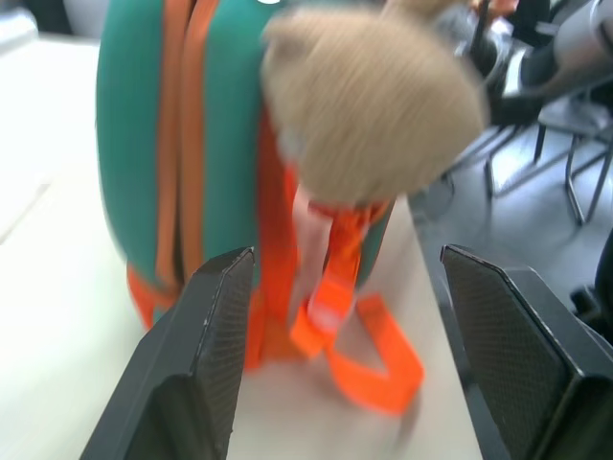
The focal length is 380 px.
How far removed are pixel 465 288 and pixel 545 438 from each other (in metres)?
0.036

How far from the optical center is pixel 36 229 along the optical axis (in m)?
0.341

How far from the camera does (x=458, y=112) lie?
0.127 metres

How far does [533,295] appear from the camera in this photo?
6.8 centimetres

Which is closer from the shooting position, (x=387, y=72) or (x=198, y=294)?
(x=198, y=294)

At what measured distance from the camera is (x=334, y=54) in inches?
4.61

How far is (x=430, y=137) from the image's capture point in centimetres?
12.7

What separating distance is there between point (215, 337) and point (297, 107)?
0.082m

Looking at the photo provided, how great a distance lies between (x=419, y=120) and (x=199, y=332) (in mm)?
97

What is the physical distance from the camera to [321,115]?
0.121m

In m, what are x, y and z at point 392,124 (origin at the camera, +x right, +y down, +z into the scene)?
(0.028, -0.035, 0.122)

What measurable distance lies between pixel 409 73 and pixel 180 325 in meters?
0.102

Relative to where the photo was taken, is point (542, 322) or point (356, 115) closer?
point (542, 322)

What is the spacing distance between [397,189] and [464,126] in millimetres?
31

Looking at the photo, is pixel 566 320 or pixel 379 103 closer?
pixel 566 320

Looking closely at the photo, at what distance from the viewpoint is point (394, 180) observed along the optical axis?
0.435 ft

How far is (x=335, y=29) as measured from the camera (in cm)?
11.8

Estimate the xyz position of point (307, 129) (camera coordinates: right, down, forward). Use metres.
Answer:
(0.000, -0.033, 0.123)

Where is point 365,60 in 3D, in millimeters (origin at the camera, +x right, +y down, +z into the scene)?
(18, -53, 117)

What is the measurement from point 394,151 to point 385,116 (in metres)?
0.012

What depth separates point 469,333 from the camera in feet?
0.292
